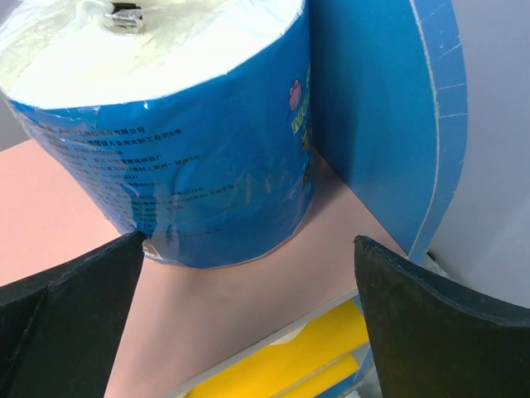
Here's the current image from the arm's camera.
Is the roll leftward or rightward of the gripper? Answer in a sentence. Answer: The roll lies to the gripper's left.
